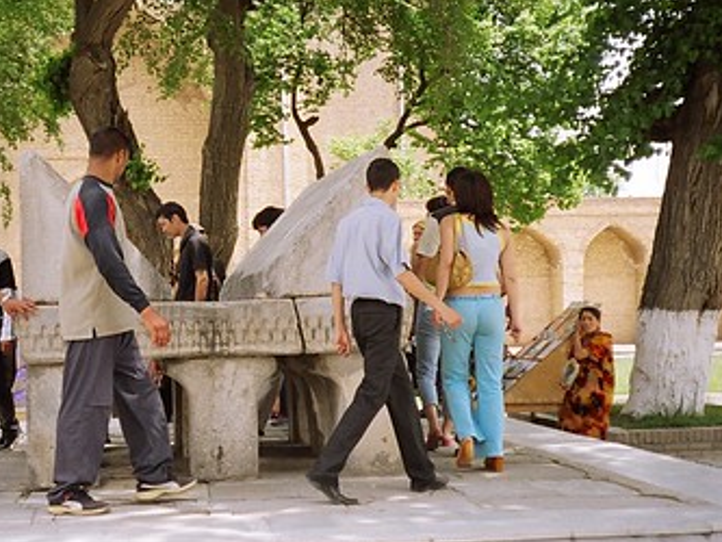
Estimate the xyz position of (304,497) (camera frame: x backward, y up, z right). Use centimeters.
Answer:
(-607, -116, -29)

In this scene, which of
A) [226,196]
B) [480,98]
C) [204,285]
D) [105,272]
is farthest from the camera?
[480,98]

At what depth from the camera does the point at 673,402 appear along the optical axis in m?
12.1

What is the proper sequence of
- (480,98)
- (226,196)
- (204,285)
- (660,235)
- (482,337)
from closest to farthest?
(482,337) → (204,285) → (660,235) → (226,196) → (480,98)

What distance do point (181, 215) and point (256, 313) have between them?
3.18 meters

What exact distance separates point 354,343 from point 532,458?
1.81m

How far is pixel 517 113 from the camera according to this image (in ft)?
51.9

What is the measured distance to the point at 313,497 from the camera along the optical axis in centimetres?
605

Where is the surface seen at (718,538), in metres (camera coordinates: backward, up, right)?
(-5.04, -1.10, 1.47)

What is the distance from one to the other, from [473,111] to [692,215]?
8804 mm

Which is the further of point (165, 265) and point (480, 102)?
point (480, 102)

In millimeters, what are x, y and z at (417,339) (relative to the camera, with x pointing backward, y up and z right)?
(-8433, -481, 392)

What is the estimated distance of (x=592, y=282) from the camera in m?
38.8

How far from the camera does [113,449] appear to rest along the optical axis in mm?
8333

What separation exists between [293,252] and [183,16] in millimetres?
12594

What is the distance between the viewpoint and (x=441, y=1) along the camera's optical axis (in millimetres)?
16273

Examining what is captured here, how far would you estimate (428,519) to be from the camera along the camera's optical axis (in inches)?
208

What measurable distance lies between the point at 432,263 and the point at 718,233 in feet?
16.3

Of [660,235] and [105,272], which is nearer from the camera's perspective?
[105,272]

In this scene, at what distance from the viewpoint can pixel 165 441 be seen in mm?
6008

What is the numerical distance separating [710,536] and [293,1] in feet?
47.2

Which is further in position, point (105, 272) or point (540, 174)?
point (540, 174)

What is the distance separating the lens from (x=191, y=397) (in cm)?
672
